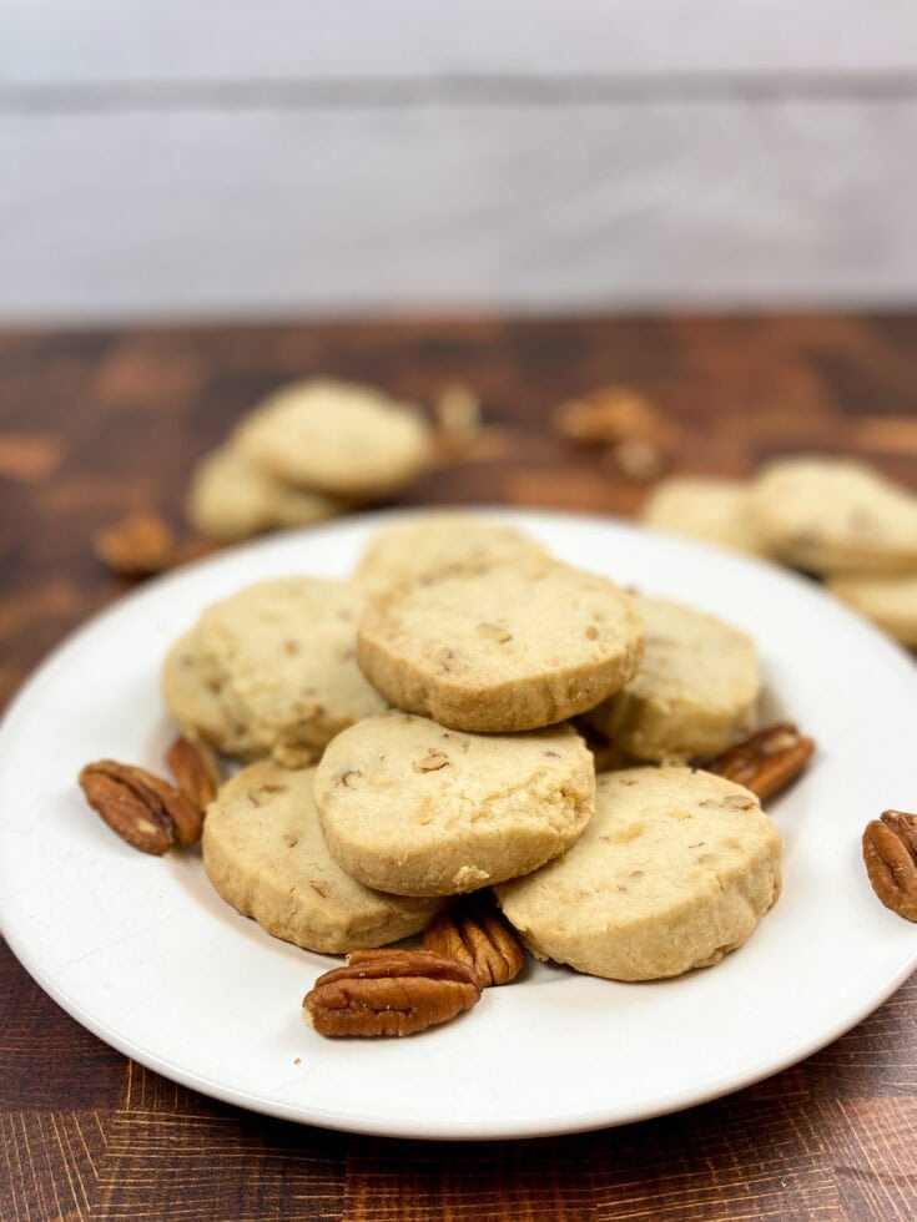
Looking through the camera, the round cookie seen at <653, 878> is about thirteen inches away.
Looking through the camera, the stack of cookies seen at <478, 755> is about thirteen inches away.
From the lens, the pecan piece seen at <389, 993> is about twelve inches away.
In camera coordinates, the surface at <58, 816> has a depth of fourteen inches.
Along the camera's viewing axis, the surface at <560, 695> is fourteen inches out.
